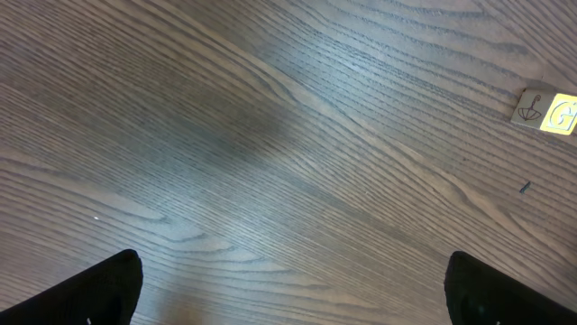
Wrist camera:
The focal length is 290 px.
Input: How much more depth does pixel x=335, y=123 have than pixel x=198, y=14?
Output: About 3.7 centimeters
Input: Which would the camera see as farther away: pixel x=83, y=141 or pixel x=388, y=205?
Output: Pixel x=388, y=205
Input: Need depth of pixel x=73, y=181 from the camera.
Output: About 24.8 centimeters
Input: If you measured straight from pixel x=198, y=14 to pixel x=189, y=302 with a ruler, what would you get?
Output: About 27.3 centimeters
Input: So how far away from us is pixel x=514, y=13 in this picture?
Output: About 23.1 centimeters
Input: Work out how far pixel x=189, y=302 is from the camera's viewpoint.
Output: About 30.5 centimeters
Input: Can you measure pixel x=514, y=13 to pixel x=388, y=205?
Output: About 18.7 centimeters
